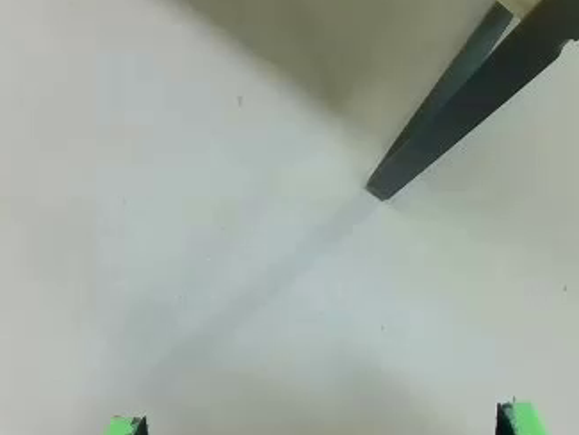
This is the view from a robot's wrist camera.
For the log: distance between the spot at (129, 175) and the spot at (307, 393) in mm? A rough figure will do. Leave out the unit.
114
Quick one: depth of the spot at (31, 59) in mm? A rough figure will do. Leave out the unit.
262
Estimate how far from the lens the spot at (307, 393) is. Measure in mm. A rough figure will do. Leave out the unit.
251
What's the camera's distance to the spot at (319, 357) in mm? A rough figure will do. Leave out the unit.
254
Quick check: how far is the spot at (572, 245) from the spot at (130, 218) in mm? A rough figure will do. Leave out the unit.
196
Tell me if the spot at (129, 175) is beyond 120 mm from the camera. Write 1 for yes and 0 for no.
1
